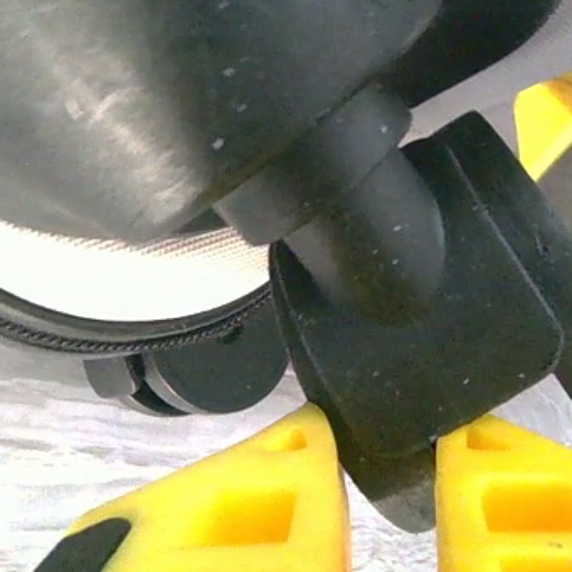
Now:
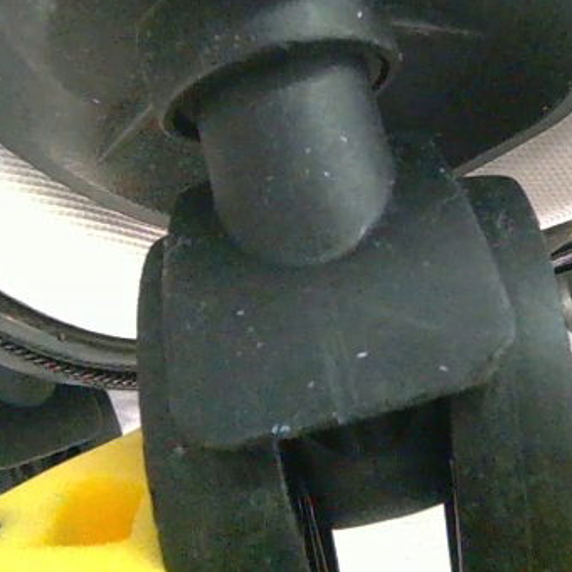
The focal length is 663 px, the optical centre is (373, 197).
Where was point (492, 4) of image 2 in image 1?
moved
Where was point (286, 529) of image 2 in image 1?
moved
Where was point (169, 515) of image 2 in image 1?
on the gripper
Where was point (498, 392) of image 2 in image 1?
moved
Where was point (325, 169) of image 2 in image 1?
moved
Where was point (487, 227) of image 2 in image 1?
on the gripper
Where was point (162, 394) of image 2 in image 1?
on the gripper
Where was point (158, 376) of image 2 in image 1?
on the gripper
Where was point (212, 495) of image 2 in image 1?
on the gripper
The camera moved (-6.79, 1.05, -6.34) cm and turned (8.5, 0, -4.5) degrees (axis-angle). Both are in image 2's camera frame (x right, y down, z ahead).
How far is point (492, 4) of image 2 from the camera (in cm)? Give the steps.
Match in image 1: it moved, so can't triangulate
Estimated depth ≈ 6.6 cm
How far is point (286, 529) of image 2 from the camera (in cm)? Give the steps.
Match in image 1: it moved, so can't triangulate
Estimated depth ≈ 5.5 cm
